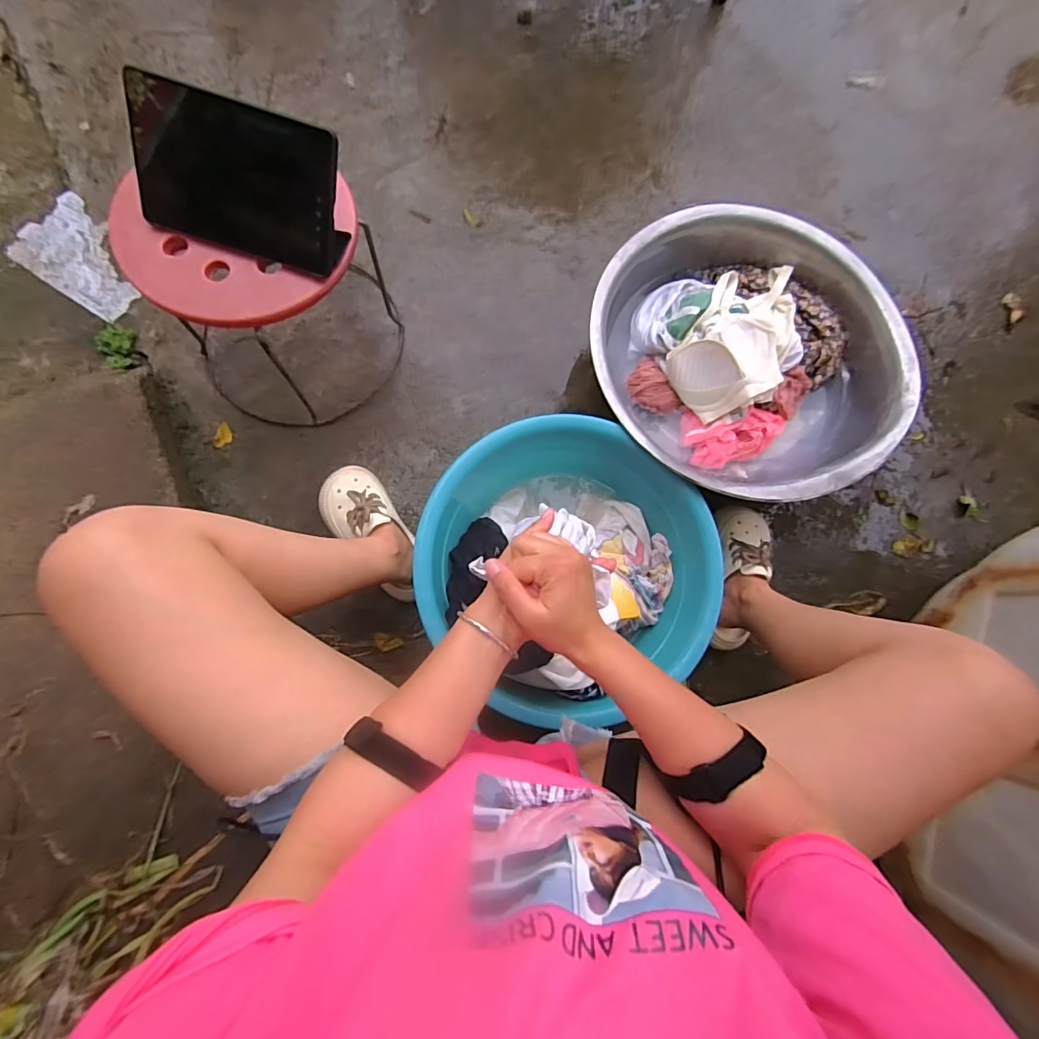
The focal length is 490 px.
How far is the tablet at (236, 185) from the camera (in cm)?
60.0
